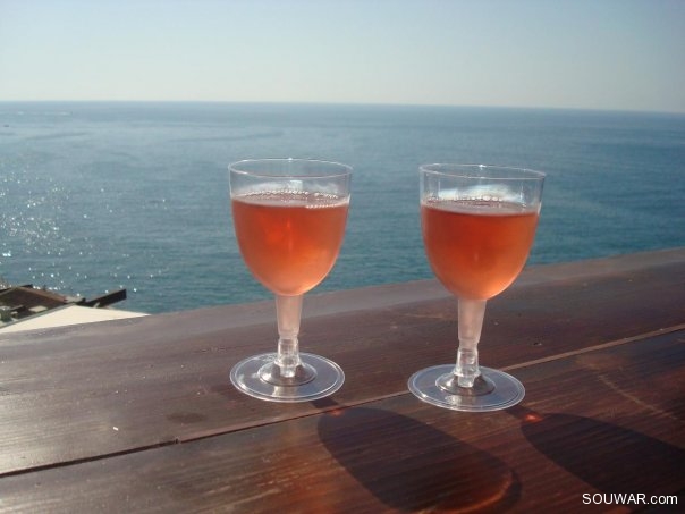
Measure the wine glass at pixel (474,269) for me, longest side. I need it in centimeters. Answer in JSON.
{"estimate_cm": 13.2}
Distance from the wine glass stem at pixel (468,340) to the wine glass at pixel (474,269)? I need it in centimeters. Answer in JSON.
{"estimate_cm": 4.6}
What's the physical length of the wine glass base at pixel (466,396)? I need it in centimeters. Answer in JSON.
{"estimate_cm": 6.2}
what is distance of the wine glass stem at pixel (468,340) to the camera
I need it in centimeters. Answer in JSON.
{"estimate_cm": 56.5}
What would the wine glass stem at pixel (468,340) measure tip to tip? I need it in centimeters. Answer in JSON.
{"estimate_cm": 4.8}
